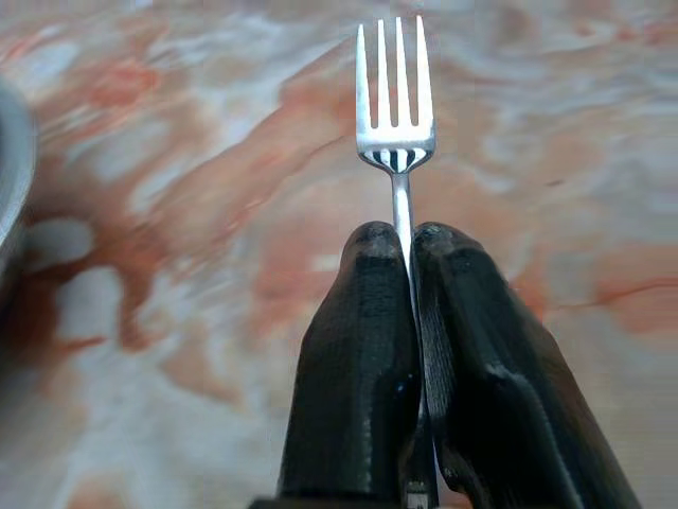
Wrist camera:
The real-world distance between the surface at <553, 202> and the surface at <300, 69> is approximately 7 inches.
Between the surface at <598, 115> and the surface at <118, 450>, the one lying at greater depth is the surface at <598, 115>.
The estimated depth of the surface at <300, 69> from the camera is 11 inches.
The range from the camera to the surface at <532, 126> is 9 inches.
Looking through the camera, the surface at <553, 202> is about 7 inches away.
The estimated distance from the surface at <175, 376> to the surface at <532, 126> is 8 inches.
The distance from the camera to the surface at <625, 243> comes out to 7 inches.
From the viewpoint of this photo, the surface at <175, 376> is 5 inches away.
